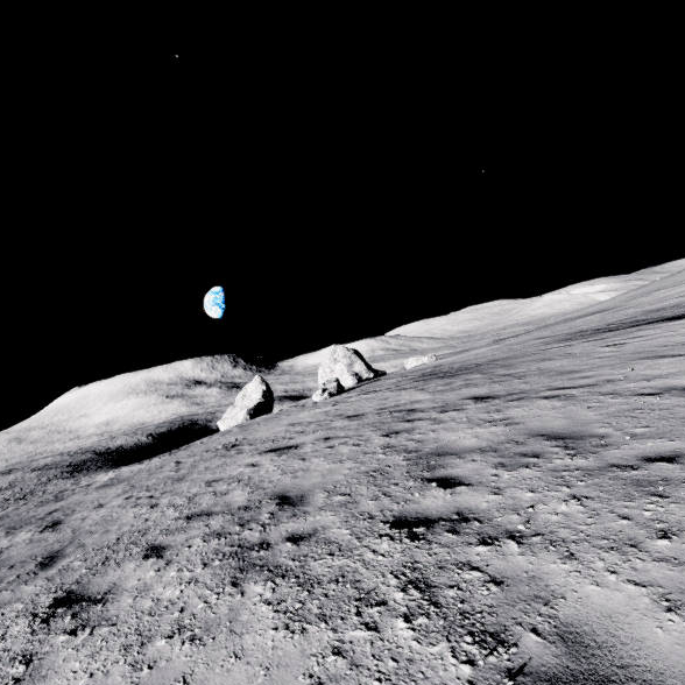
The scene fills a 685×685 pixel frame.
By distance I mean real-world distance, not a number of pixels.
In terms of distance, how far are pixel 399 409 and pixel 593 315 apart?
27.7 meters

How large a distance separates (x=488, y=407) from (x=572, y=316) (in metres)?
36.6

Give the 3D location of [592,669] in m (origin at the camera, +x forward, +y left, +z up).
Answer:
(2.02, -1.38, -1.82)

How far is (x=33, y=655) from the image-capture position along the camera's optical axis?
3.37 meters

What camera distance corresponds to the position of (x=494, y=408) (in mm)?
7890

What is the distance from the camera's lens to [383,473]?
574 cm

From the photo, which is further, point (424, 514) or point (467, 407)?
point (467, 407)

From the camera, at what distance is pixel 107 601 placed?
397 cm

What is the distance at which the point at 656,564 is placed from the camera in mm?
2632

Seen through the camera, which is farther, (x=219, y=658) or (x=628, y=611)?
(x=219, y=658)

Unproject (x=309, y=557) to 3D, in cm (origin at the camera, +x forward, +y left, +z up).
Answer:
(380, 35, -226)

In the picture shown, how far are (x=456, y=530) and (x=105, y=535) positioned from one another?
20.7ft

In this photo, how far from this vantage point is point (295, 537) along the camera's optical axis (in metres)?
4.31

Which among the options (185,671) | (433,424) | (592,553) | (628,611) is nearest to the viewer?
(628,611)

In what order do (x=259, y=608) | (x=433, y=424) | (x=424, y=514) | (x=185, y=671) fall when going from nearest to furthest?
1. (x=185, y=671)
2. (x=259, y=608)
3. (x=424, y=514)
4. (x=433, y=424)

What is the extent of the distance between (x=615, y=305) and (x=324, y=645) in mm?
39487

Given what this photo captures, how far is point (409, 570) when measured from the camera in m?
3.22

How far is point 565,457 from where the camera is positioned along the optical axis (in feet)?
15.4

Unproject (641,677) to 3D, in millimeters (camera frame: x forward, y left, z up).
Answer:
(1919, -1567, -1770)

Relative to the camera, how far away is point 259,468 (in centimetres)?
826

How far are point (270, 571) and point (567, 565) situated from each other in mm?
2697

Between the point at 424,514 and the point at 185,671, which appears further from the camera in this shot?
the point at 424,514

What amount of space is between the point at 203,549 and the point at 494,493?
3678 mm
